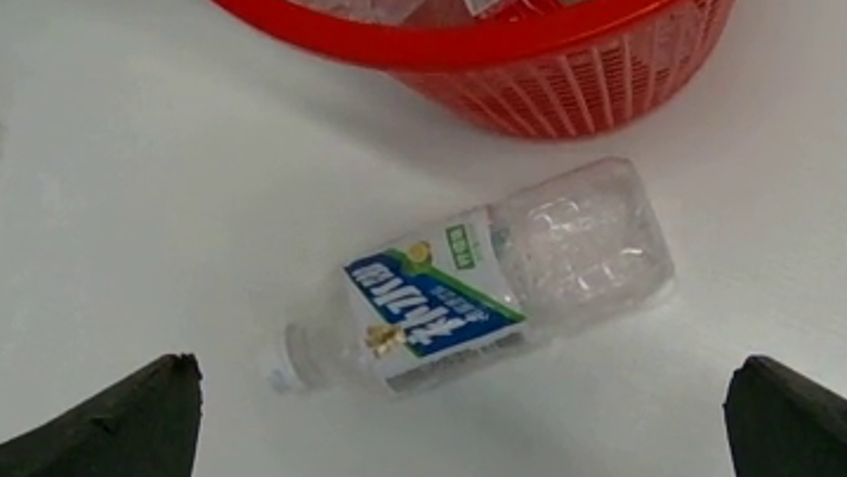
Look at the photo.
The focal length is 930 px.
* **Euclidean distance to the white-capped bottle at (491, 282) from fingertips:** 25.3 centimetres
